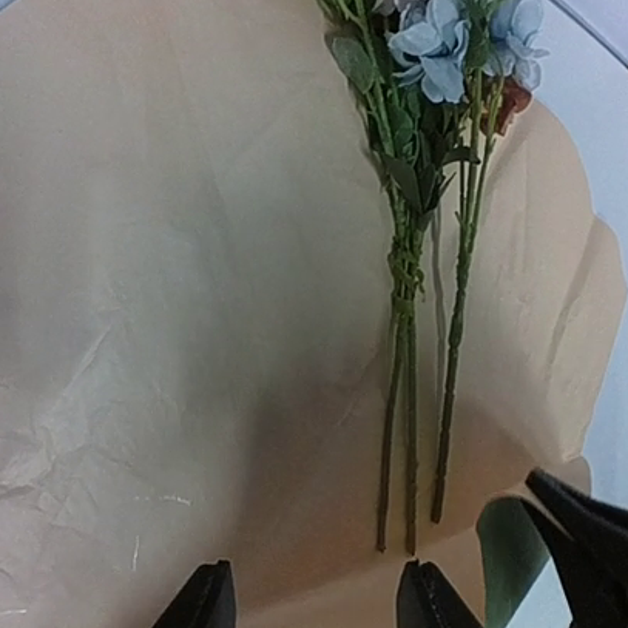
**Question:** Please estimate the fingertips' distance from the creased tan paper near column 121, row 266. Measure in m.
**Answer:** 0.170m

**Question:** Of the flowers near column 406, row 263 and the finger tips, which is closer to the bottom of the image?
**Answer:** the finger tips

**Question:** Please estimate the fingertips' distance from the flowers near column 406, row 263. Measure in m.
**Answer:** 0.236m

